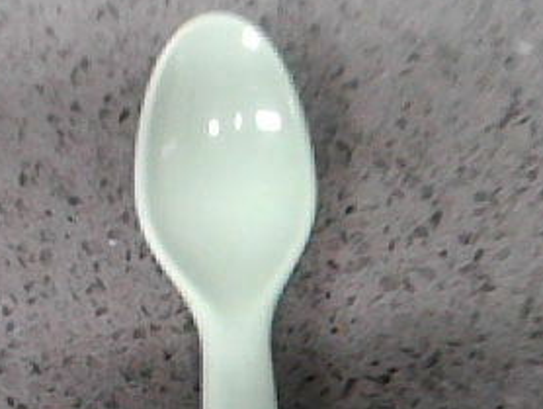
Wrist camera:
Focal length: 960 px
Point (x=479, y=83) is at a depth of 8 inches.
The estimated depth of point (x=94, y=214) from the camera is 8 inches.
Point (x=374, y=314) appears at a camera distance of 8 inches.
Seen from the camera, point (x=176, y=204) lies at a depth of 7 inches.
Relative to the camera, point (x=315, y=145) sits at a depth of 8 inches.
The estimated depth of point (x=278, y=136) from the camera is 7 inches.
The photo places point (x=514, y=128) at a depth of 8 inches.
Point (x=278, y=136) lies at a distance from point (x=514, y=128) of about 2 inches.
